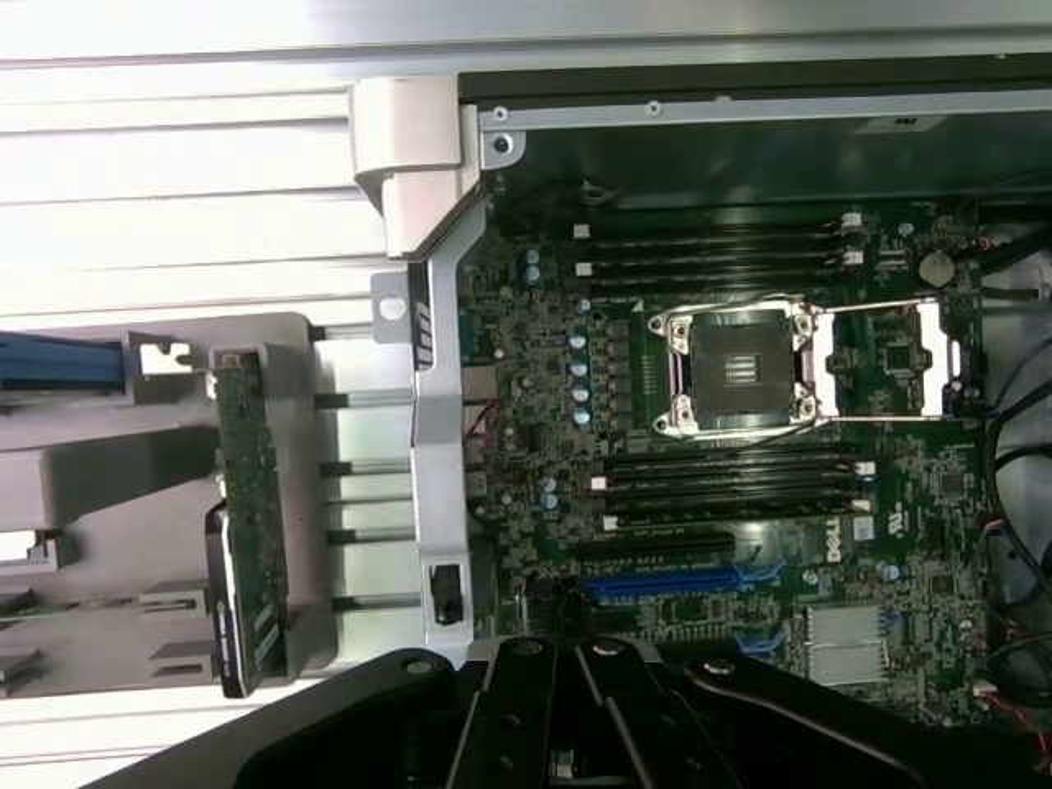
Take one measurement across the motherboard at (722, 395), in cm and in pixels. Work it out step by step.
True size ≈ 24.4 cm
Edges: (722, 209), (722, 641)
Size in the image = 641 − 209 = 432 px
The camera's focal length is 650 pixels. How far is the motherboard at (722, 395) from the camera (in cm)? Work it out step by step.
Depth = focal length × true size ÷ size in the image = 650 × 24.4 ÷ 432 = 36.7 cm
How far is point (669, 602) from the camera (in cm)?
36.6
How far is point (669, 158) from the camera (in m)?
0.261
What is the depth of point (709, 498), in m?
0.362
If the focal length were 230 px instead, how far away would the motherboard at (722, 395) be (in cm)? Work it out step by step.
Depth = focal length × true size ÷ size in the image = 230 × 24.4 ÷ 432 = 13.0 cm
